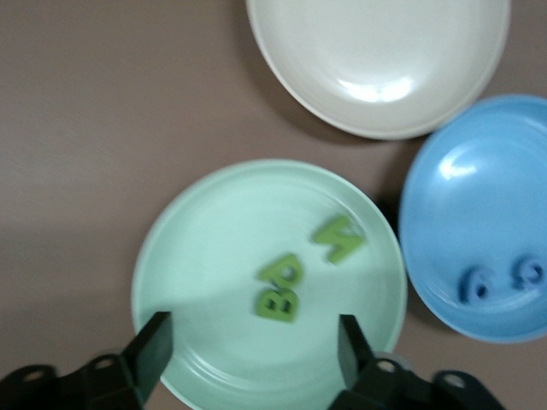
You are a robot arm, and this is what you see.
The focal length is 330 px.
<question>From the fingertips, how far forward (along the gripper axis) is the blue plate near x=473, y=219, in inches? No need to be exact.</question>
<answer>5 in</answer>
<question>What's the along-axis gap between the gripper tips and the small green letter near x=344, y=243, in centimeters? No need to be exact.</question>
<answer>10 cm</answer>
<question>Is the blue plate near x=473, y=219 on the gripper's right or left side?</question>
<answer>right</answer>
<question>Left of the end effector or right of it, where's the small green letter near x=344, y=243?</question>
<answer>right</answer>
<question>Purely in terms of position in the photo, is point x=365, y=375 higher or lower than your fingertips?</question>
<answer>lower</answer>
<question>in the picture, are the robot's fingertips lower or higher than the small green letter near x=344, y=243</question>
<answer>lower</answer>
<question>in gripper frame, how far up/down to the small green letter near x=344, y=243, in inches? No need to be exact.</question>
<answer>1 in up</answer>
